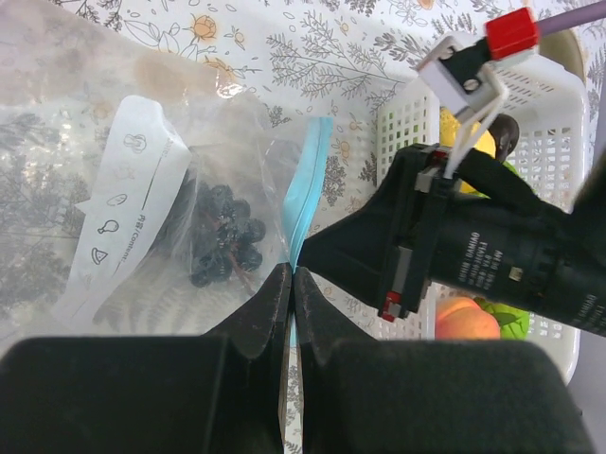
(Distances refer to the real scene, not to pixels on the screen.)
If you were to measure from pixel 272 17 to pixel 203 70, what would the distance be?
0.085 m

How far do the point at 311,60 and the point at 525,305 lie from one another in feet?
0.898

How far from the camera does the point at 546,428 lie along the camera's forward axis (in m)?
0.029

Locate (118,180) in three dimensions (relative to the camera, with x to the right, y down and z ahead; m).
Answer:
(-0.124, -0.035, 0.259)

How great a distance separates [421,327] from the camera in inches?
11.75

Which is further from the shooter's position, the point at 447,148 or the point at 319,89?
the point at 319,89

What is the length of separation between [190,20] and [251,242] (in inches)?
7.27

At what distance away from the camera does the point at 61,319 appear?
25.6 centimetres

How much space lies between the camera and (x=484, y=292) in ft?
0.658

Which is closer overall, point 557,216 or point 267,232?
point 557,216

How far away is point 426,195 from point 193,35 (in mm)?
227

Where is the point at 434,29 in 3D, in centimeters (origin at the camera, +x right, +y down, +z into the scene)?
(16.2, -23.4, 42.9)

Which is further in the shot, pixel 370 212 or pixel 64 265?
pixel 64 265

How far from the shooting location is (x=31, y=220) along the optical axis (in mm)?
244

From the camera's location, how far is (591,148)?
64.9 cm

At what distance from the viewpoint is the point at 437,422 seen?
0.030m

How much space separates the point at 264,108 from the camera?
32.6cm
